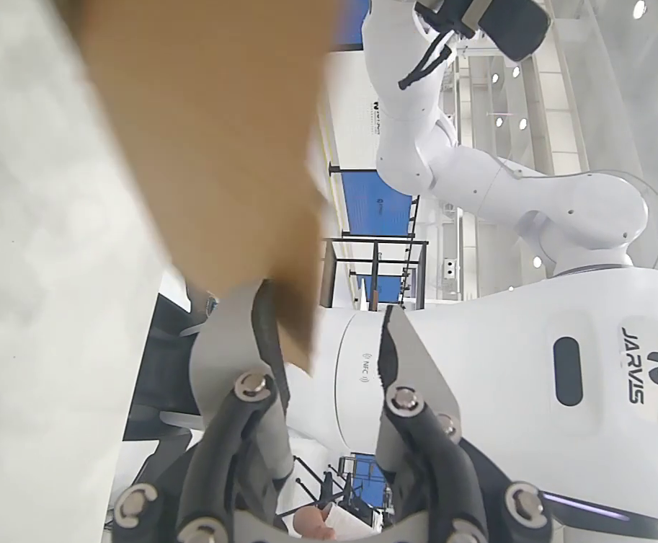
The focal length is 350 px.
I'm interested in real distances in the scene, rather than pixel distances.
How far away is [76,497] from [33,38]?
14.04 inches

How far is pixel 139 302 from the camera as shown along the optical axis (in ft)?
1.189

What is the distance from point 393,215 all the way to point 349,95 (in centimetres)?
132.0

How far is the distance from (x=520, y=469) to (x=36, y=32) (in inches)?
21.82

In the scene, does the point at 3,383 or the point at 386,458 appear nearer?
the point at 386,458

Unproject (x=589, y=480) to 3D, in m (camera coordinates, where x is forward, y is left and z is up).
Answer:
(0.288, -0.248, -0.195)

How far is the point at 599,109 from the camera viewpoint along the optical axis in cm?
434.4

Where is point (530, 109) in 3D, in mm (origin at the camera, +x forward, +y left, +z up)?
(5084, -2892, 2325)

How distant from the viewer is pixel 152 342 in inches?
29.83

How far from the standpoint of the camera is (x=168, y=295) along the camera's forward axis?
0.790 meters

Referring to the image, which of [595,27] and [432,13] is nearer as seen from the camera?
[432,13]

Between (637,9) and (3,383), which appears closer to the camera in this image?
(3,383)

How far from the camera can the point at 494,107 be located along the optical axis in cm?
545.0

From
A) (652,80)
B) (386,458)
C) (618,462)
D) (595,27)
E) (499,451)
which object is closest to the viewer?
(386,458)

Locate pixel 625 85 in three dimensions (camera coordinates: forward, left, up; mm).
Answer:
(4037, -3494, 2216)

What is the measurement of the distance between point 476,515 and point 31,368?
0.306m

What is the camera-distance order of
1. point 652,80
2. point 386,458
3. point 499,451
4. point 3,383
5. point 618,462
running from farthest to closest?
1. point 652,80
2. point 499,451
3. point 618,462
4. point 3,383
5. point 386,458

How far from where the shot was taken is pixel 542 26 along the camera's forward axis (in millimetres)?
146

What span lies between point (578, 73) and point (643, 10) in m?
0.964

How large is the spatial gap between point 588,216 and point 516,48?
0.391 meters

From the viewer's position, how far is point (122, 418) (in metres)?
0.329

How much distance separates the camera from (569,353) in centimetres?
33.1

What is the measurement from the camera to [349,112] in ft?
12.076
